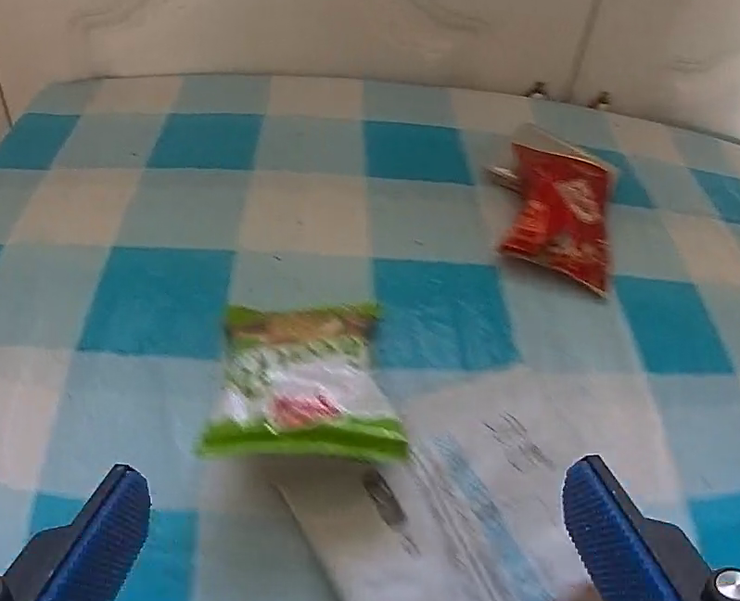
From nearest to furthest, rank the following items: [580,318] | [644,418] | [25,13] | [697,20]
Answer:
[644,418] → [580,318] → [25,13] → [697,20]

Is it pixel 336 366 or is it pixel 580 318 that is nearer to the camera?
pixel 336 366

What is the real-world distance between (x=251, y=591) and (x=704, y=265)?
266 millimetres

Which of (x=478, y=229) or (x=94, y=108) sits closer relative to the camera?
(x=478, y=229)

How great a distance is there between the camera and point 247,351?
174 millimetres

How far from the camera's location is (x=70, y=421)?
17.1 cm

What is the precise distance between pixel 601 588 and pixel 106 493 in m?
0.093

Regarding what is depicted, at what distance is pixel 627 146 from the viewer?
0.337 m

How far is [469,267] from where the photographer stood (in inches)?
9.50

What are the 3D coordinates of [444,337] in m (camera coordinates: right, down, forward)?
(0.028, 0.014, 0.215)

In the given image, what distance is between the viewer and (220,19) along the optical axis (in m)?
0.309

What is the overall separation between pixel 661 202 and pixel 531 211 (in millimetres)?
116

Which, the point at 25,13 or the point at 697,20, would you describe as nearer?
the point at 25,13

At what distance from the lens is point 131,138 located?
0.280 m

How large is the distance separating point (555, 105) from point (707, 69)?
136 millimetres

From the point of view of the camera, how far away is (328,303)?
0.718 feet

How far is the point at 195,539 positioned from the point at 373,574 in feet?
0.177

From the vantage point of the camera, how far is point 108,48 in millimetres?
311

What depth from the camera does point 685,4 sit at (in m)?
0.308

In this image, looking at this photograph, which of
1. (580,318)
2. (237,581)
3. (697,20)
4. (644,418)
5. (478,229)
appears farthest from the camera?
(697,20)

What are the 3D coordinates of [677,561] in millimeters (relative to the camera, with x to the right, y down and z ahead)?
(49, 40, 73)

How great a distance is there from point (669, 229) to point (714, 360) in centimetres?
9.0

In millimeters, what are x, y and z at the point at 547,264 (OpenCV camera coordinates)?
(77, -16, 239)
